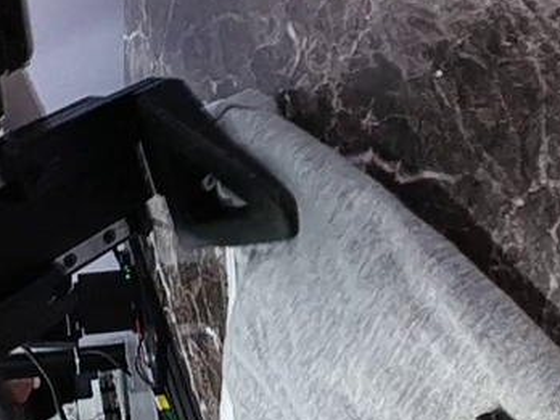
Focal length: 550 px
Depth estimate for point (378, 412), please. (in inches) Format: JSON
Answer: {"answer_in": 4.9}
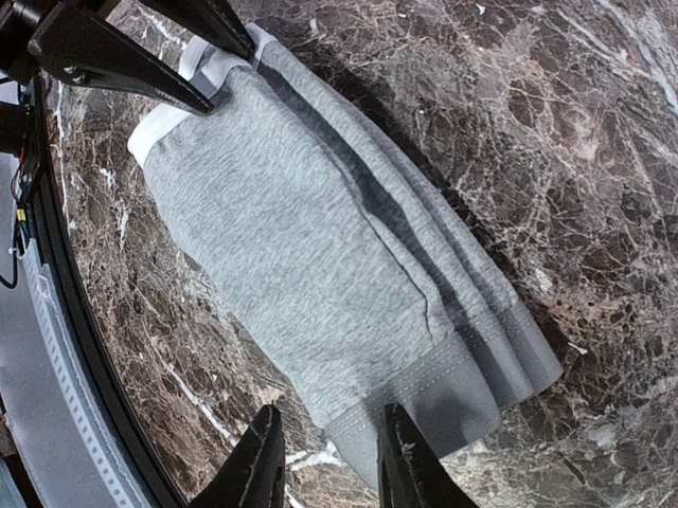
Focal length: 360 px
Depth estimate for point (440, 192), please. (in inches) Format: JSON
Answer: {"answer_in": 5.2}
